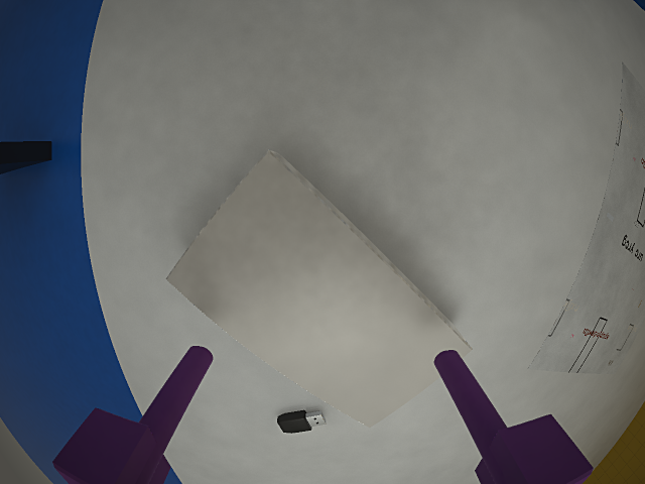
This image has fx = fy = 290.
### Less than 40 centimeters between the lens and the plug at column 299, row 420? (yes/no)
yes

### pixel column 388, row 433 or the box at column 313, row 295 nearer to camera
box at column 313, row 295

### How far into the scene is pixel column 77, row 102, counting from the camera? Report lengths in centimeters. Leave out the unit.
81.1

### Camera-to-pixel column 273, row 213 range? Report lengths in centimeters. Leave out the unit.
12.2

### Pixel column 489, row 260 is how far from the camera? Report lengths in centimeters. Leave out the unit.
16.1

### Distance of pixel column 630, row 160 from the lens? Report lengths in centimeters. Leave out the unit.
14.0

